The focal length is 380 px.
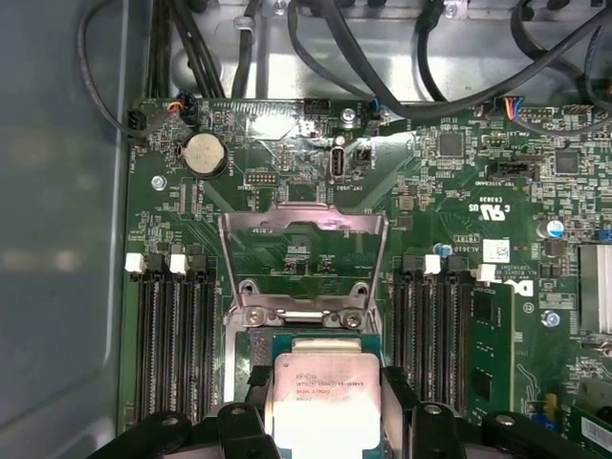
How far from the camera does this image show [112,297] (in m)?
0.181

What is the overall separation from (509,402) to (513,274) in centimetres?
6.2

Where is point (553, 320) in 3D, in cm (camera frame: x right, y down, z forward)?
(12.1, 4.2, 18.2)

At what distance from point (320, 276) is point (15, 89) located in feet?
0.453

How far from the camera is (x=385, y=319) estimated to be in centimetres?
18.4

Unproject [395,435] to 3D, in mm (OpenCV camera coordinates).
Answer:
(29, 64, 120)

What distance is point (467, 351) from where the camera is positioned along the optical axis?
176mm

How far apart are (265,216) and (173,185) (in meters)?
0.049

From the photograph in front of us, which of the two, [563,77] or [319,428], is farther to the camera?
[563,77]

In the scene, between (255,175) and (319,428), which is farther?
(255,175)

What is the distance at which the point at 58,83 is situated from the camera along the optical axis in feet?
0.464

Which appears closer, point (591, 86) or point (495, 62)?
point (591, 86)

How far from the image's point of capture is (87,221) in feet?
0.533

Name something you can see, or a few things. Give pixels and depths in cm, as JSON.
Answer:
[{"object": "cpu", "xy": [324, 397], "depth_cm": 15.2}]

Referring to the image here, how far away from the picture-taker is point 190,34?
0.203m

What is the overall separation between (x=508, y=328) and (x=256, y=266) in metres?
0.114

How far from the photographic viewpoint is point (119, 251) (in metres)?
0.186

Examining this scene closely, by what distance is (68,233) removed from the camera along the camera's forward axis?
0.149m
